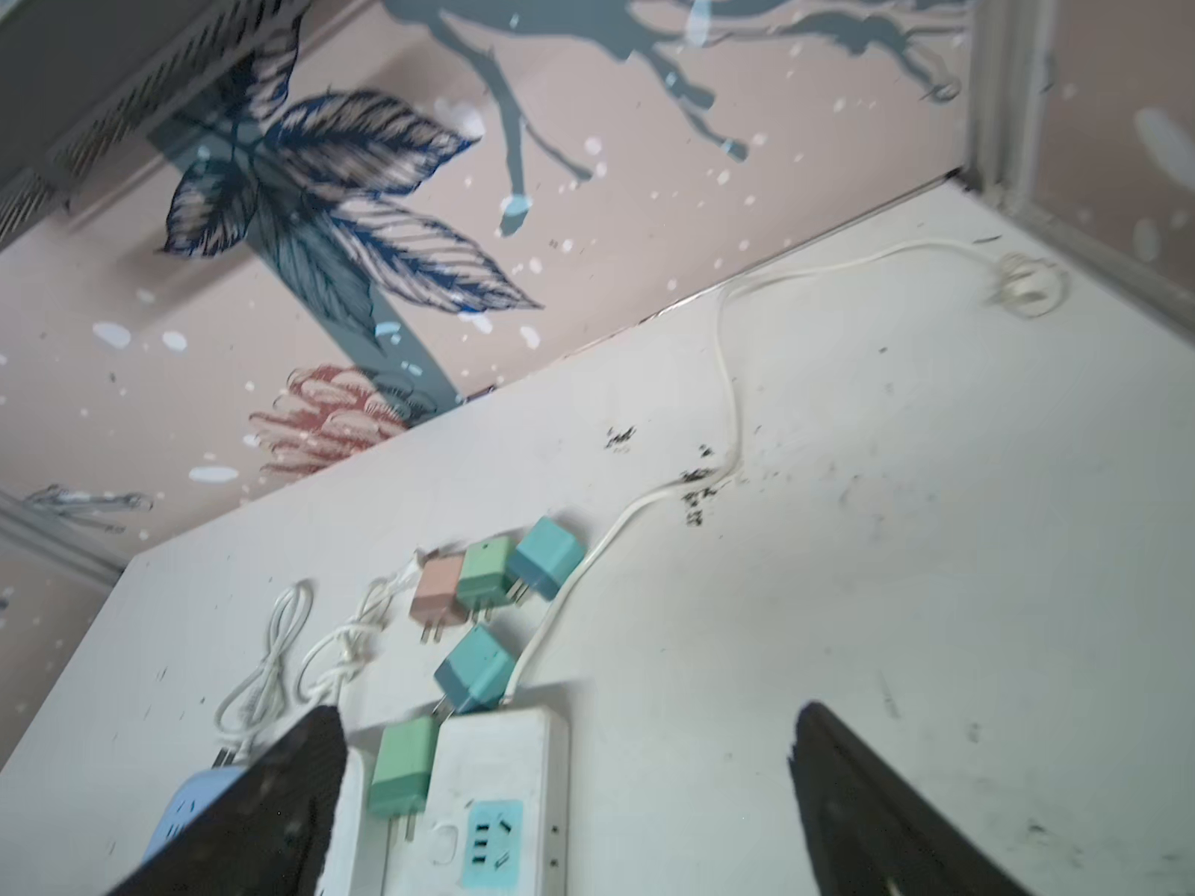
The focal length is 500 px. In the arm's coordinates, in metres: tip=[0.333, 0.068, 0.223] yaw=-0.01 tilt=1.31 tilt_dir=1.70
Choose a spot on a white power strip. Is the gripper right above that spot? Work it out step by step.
White power strip: at (488, 841)
Where the gripper would land: (778, 887)
Gap right in the picture ≈ -0.137 m
Gap up in the picture ≈ 0.023 m
Picture right, in the arm's axes = (cos(yaw), sin(yaw)) = (cos(-0.01), sin(-0.01)) = (1.000, -0.010)
Picture up, in the arm's axes = (-sin(yaw), cos(yaw)) = (0.010, 1.000)
Move = gap right · picture right + gap up · picture up = -0.137 · (1.000, -0.010) + 0.023 · (0.010, 1.000) = (-0.137, 0.024) m
New position = tip + move = (0.333, 0.068) + (-0.137, 0.024) = (0.196, 0.092) m
Distance to move = √((-0.137)² + 0.024²) = 0.139 m
Lined up (within 0.02 m)? 0.139 ≥ 0.02, so no
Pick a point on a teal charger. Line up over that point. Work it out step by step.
Teal charger: at (548, 555)
Where the gripper would land: (778, 887)
Gap right in the picture ≈ -0.103 m
Gap up in the picture ≈ 0.177 m
Picture right, in the arm's axes = (cos(yaw), sin(yaw)) = (cos(-0.01), sin(-0.01)) = (1.000, -0.010)
Picture up, in the arm's axes = (-sin(yaw), cos(yaw)) = (0.010, 1.000)
Move = gap right · picture right + gap up · picture up = -0.103 · (1.000, -0.010) + 0.177 · (0.010, 1.000) = (-0.101, 0.178) m
New position = tip + move = (0.333, 0.068) + (-0.101, 0.178) = (0.232, 0.246) m
Distance to move = √((-0.101)² + 0.178²) = 0.205 m
Lined up before moving (within 0.02 m)? 0.205 ≥ 0.02, so no
